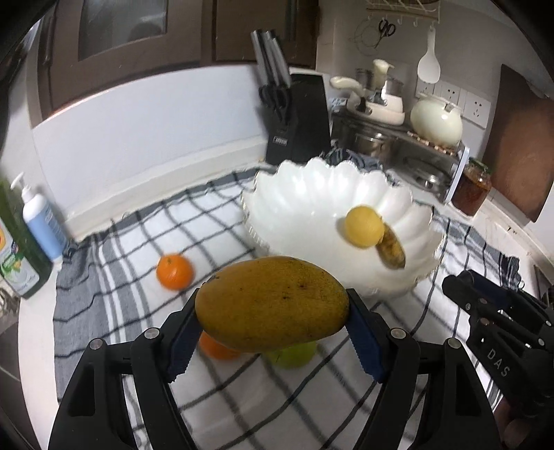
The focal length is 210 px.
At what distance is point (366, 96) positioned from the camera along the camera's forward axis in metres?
0.43

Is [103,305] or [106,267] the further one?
[106,267]

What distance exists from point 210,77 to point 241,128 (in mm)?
153

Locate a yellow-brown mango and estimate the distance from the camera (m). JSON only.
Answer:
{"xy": [271, 302], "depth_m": 0.088}

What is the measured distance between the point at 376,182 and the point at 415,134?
0.27 m

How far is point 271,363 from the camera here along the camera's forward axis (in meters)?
0.18

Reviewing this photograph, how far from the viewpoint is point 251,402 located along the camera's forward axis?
15.1cm

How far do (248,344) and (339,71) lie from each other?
748 millimetres

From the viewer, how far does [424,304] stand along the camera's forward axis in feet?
0.74

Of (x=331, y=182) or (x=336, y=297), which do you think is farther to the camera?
(x=331, y=182)

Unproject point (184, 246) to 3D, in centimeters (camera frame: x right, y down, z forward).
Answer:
(-13.4, 1.6, 29.8)

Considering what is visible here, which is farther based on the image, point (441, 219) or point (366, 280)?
point (441, 219)

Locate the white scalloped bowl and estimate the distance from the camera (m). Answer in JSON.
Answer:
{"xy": [297, 207], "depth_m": 0.353}

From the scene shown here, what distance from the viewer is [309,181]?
0.37 m

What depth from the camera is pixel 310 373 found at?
0.572ft

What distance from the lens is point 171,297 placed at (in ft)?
0.76

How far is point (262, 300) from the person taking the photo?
0.09 metres

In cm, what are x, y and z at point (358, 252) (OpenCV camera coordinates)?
(11.9, 2.4, 28.7)

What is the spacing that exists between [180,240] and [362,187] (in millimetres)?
328
